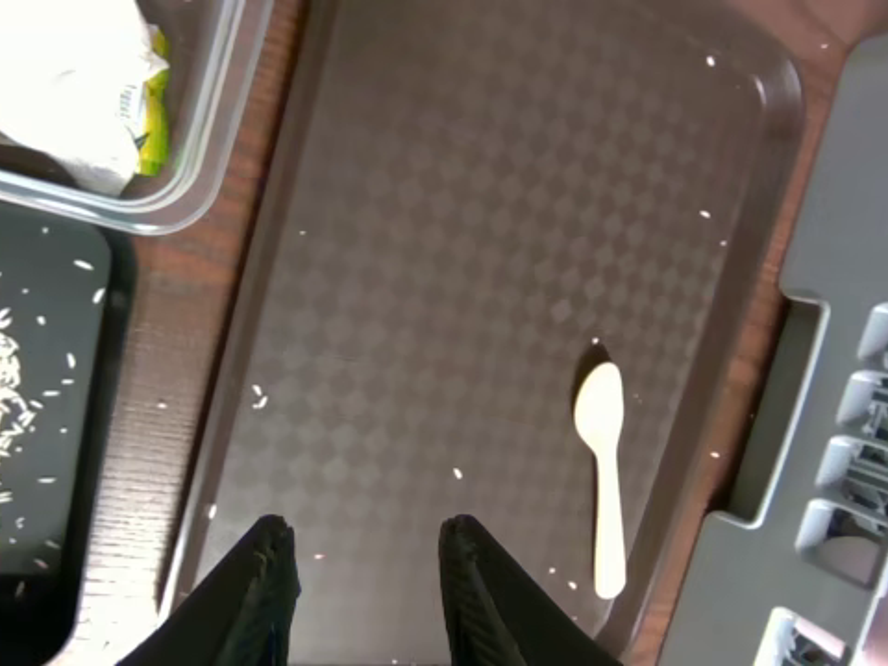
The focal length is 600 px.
- What's the approach-axis offset to the large dark brown serving tray @ (531, 167) from the fingertips?
- 24.5 centimeters
- What's the left-right and up-down distance between where the gripper is pointing and the large dark brown serving tray @ (531, 167)?
- 8.8 centimeters right, 1.3 centimeters up
